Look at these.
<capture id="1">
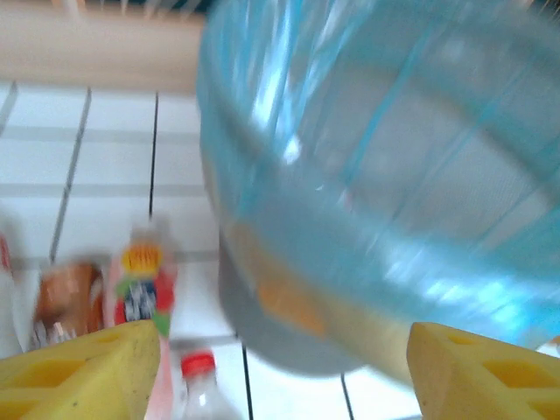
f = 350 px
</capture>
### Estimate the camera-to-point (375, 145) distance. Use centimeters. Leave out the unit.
37.0

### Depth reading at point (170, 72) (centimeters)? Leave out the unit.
57.5

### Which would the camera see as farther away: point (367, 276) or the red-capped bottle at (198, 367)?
red-capped bottle at (198, 367)

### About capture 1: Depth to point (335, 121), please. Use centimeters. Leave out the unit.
35.7

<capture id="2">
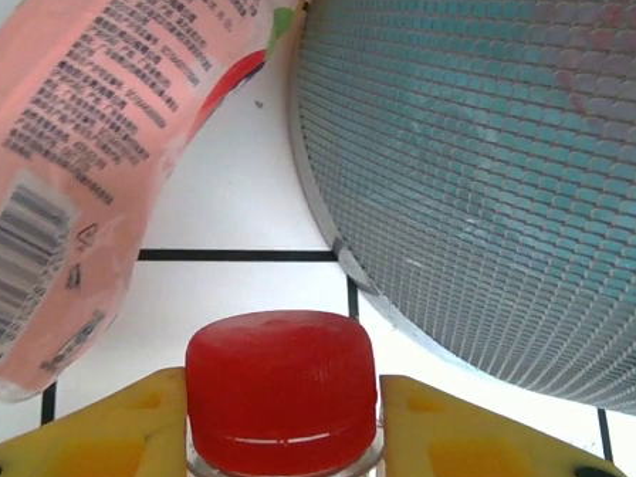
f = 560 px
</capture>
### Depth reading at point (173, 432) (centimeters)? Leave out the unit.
7.1

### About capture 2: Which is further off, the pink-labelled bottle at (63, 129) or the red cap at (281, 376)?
pink-labelled bottle

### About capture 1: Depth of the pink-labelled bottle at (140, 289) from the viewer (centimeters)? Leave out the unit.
30.9

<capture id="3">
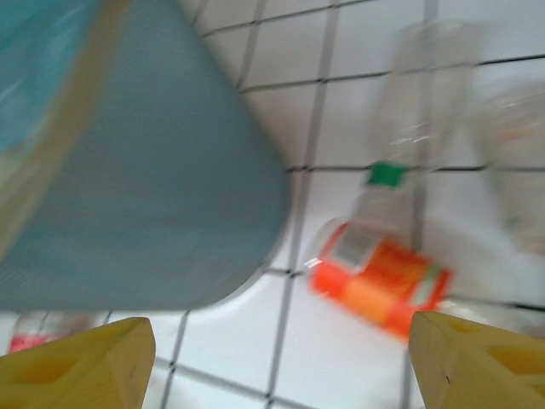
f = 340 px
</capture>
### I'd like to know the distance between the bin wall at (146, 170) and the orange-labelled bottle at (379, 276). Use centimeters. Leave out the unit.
14.8

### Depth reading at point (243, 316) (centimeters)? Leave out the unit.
29.8

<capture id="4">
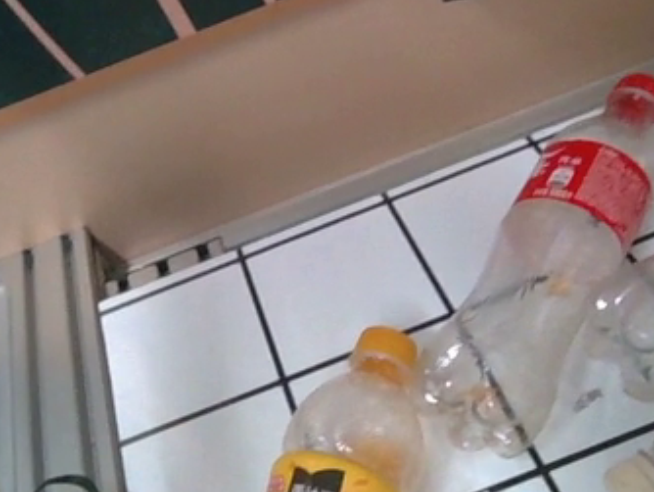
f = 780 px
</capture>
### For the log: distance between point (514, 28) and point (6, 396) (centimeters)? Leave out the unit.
41.2

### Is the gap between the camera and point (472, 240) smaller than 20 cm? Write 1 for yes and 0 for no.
0

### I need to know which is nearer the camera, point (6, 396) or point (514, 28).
point (6, 396)

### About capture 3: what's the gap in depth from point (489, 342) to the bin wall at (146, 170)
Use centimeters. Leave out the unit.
7.8

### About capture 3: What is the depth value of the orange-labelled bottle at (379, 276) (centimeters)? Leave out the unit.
20.8

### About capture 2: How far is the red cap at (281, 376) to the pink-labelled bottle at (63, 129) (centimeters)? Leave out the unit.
8.1

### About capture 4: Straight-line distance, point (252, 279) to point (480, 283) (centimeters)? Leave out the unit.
14.7

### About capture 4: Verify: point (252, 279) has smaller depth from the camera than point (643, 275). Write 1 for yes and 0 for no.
0

